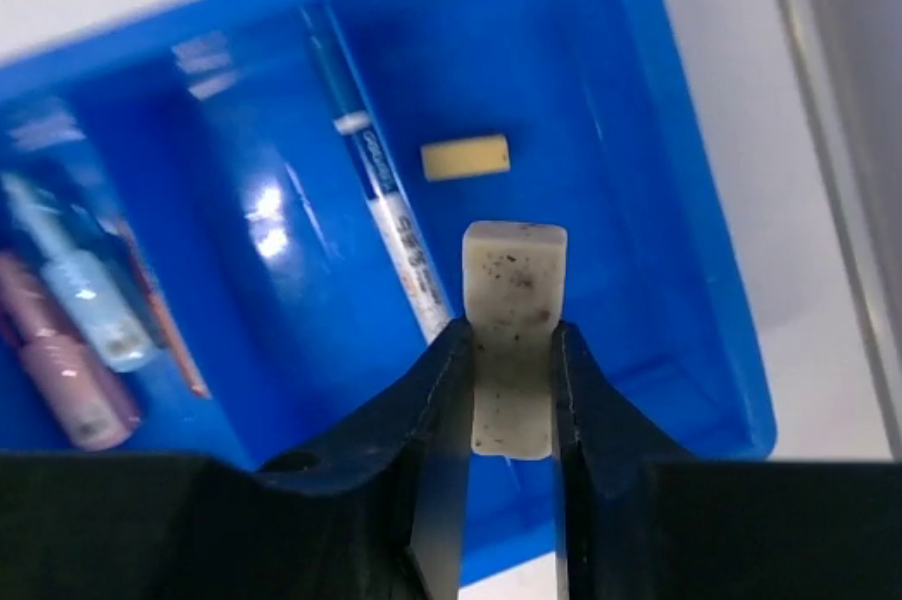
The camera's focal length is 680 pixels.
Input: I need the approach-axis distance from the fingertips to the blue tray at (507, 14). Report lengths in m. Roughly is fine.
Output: 0.16 meters.
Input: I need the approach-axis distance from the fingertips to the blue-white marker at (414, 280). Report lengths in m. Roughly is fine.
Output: 0.08 meters.
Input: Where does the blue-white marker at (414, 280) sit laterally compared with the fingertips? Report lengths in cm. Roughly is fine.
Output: 4 centimeters left.
